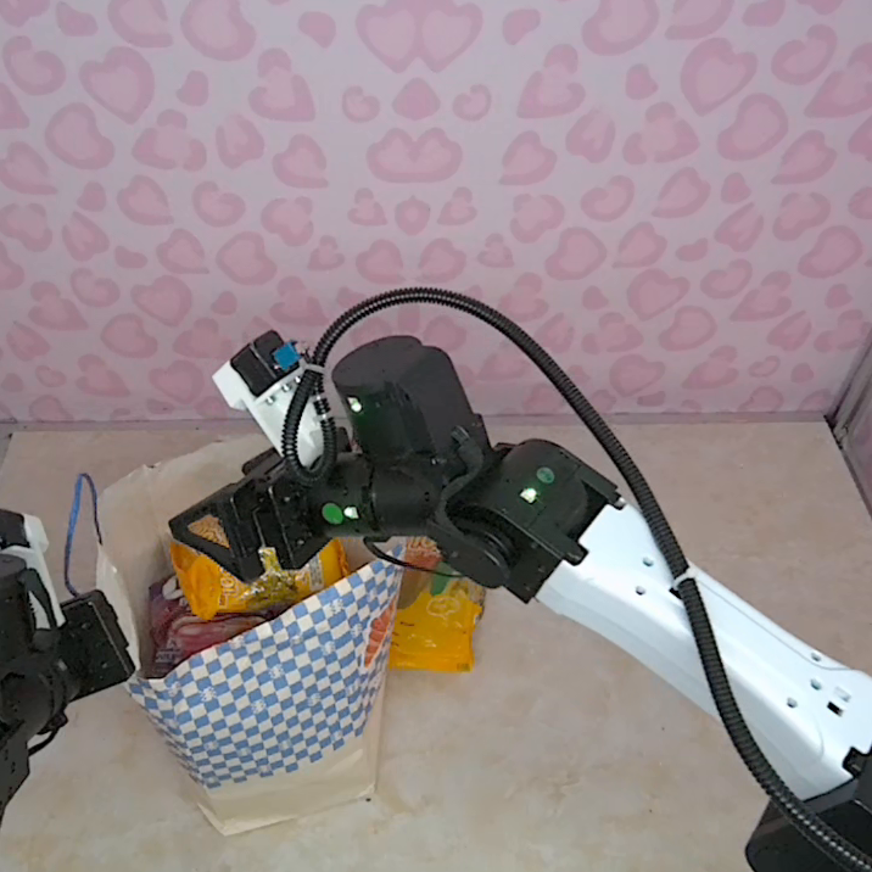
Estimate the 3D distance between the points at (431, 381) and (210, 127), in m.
0.581
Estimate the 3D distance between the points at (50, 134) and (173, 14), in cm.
18.5
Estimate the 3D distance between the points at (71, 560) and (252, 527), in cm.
17.6
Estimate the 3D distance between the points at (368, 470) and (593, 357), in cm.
70.2
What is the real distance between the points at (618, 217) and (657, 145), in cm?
8.8
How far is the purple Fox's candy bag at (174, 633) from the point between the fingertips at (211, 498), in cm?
24.0
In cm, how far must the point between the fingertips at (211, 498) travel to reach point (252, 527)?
9.5
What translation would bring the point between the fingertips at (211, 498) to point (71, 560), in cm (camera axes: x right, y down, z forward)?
-10.6, 4.7, 0.8
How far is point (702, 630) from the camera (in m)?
0.479
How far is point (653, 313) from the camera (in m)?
1.138
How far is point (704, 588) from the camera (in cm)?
49.2
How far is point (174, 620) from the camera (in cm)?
88.0
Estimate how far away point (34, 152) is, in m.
0.971
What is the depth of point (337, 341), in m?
0.586
